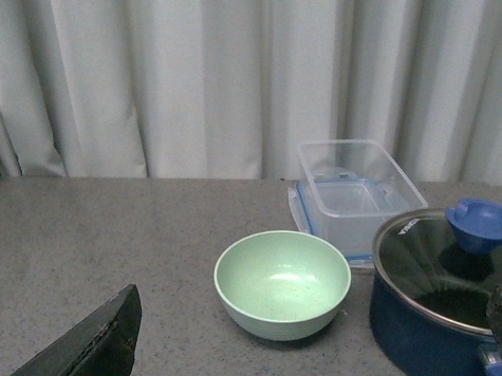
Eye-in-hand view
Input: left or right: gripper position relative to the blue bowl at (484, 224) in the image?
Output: left
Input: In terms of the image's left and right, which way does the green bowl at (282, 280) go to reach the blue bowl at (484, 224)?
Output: right
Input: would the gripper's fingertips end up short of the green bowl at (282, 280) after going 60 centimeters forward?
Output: No
